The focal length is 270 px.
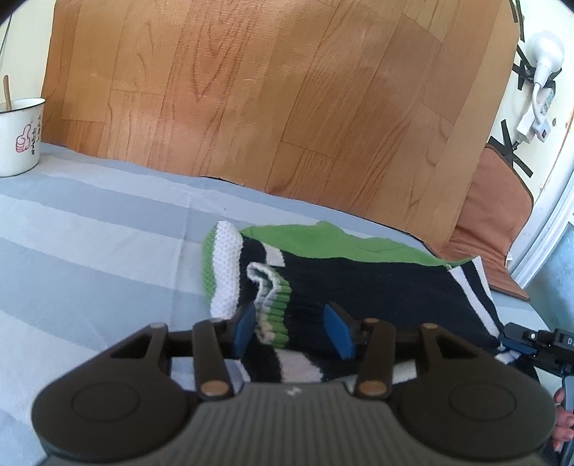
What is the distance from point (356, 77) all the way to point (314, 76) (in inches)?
2.25

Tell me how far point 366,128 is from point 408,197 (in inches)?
5.71

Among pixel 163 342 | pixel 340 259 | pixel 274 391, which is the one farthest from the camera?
pixel 340 259

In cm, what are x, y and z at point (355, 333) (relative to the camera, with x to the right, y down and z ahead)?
(2.4, 3.4, 10.0)

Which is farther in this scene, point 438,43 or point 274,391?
point 438,43

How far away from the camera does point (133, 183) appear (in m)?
0.262

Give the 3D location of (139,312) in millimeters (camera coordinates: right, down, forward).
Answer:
(-95, 40, 142)

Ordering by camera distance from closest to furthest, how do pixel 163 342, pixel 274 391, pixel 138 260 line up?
1. pixel 274 391
2. pixel 163 342
3. pixel 138 260

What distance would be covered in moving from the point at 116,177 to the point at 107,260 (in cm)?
15.2

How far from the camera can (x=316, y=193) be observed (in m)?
0.399

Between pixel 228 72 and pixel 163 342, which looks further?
pixel 228 72

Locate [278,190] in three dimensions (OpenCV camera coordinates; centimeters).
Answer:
(-2.3, -8.1, 38.5)

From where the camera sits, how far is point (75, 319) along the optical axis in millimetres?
115

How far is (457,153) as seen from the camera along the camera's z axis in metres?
0.383

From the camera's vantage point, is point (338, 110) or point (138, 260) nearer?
point (138, 260)

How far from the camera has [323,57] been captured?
28.1 cm

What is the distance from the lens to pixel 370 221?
1.422 feet

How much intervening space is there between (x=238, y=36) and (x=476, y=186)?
474 millimetres

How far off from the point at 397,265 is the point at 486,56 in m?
0.410

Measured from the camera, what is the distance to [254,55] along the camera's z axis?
0.885 feet

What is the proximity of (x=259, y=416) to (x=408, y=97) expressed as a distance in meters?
0.415

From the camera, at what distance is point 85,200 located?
0.201 meters

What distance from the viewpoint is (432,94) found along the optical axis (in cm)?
32.3
